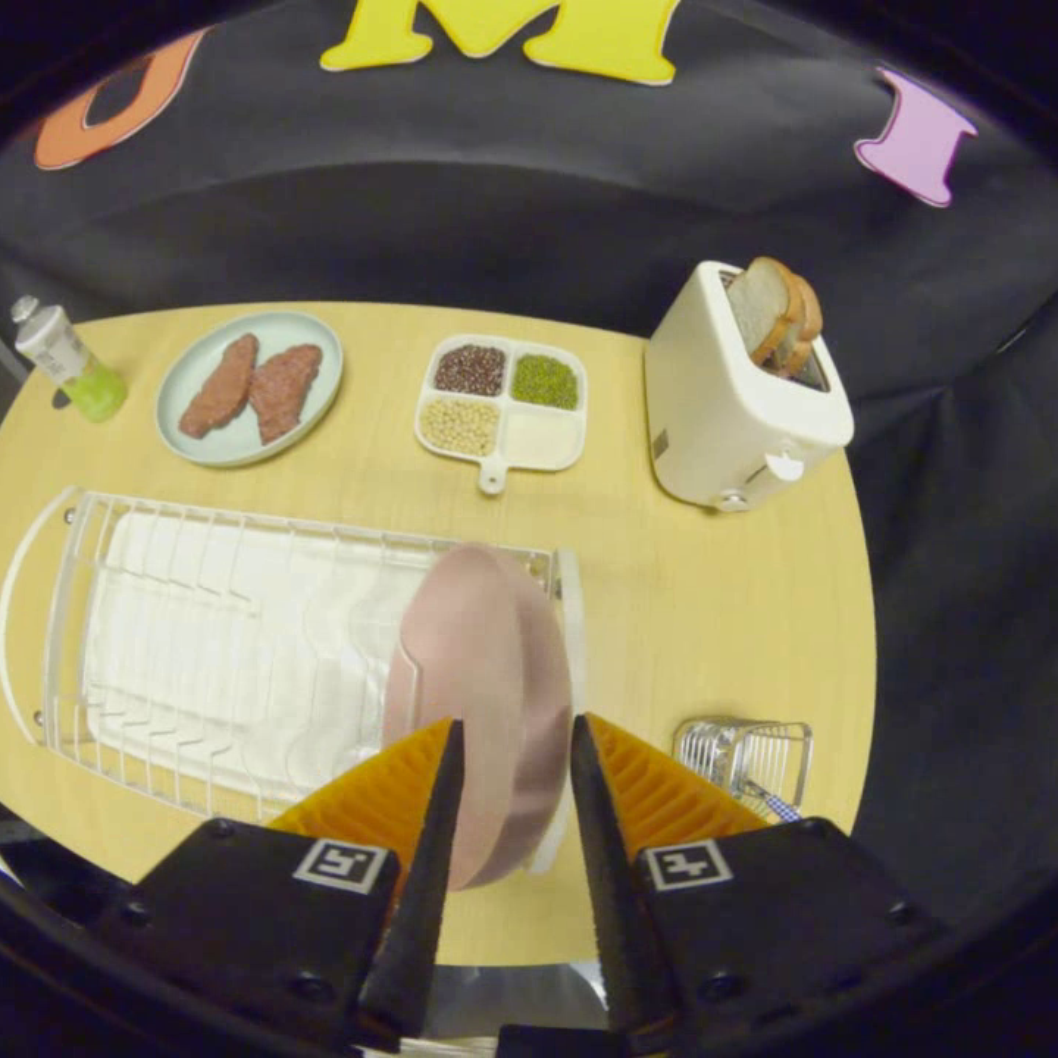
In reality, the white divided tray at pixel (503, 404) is 0.169 meters wide.
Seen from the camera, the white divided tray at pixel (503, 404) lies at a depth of 0.454 meters.
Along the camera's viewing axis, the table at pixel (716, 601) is 0.423 meters out.
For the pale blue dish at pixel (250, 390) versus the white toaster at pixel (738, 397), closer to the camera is the white toaster.
